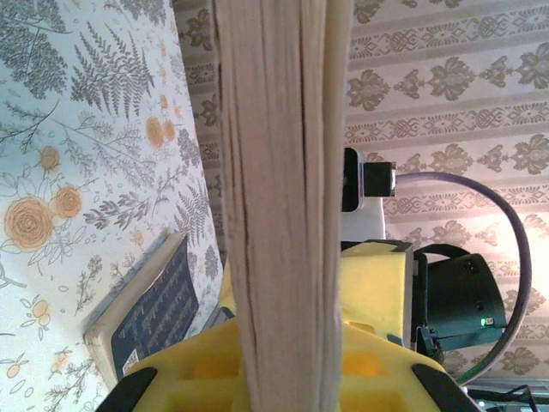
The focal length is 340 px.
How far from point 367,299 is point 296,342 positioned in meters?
0.084

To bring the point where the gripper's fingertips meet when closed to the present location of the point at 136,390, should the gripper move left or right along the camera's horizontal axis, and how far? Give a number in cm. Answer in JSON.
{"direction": "left", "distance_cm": 2.6}

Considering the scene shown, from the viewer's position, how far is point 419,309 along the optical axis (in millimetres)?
183

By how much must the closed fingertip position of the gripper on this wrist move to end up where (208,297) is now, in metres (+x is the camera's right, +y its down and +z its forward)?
(-0.118, 0.117, 0.463)

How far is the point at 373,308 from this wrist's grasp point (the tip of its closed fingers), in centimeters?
5.1

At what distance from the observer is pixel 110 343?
29.7cm

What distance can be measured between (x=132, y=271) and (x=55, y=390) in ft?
0.427

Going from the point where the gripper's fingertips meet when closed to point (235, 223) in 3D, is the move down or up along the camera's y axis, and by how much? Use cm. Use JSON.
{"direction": "up", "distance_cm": 3.2}

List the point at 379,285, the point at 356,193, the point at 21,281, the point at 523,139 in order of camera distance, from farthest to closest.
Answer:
the point at 523,139 > the point at 21,281 > the point at 356,193 > the point at 379,285

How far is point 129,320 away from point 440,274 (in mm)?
282

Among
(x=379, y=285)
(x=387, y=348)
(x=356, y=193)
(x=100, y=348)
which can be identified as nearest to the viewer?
(x=387, y=348)

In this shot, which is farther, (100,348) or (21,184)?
(100,348)

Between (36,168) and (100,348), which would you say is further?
(100,348)

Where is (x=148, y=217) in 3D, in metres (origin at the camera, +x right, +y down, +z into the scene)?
(-0.157, 0.013, 0.406)

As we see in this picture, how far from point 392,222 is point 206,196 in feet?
1.153

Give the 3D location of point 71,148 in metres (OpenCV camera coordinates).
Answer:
(-0.183, -0.051, 0.295)

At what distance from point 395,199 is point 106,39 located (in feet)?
1.685

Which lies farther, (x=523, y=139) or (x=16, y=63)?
(x=523, y=139)

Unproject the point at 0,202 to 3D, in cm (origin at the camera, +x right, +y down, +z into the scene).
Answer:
(-19.2, -0.2, 22.9)

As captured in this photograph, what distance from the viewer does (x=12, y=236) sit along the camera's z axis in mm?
235

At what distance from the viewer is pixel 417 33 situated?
0.539m

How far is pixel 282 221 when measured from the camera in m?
0.051

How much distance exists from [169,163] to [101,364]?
0.859ft

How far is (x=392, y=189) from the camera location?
0.711 ft

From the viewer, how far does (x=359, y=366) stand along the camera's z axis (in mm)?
72

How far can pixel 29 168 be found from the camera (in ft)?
0.828

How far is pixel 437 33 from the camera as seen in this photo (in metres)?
0.535
